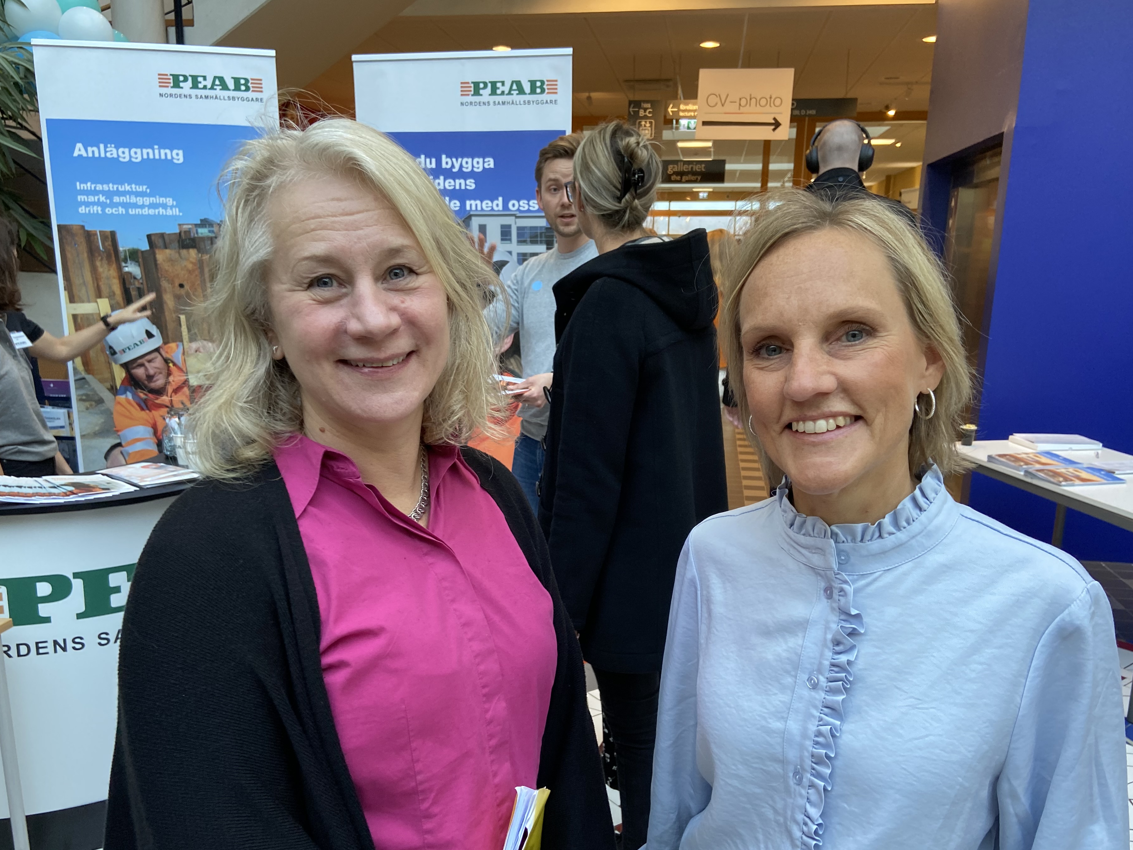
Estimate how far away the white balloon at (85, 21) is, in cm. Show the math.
Endpoints: (58, 25), (112, 27)
Physical size ≈ 33.1 cm
Apparent size = √((112 − 58)² + (27 − 25)²) = 54 px
Focal length ≈ 820 px
Distance from the camera = focal length × physical size / apparent size = 820 × 33.1 / 54 = 502.6 cm
